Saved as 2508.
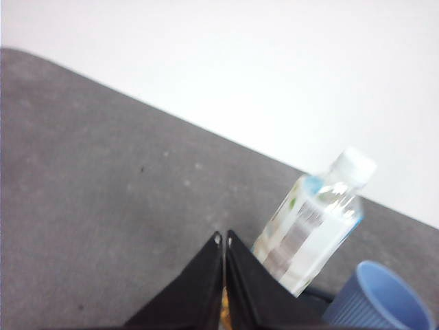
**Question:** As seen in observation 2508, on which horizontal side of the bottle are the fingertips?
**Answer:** left

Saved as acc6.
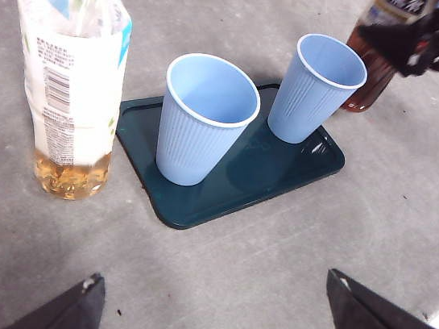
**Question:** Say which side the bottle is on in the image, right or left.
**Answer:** left

